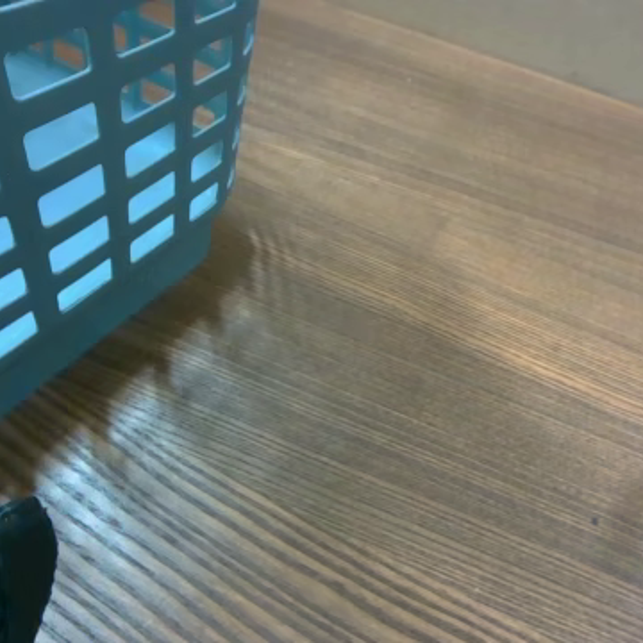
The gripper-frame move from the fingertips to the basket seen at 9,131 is 9 cm left, 5 cm up and 9 cm forward.
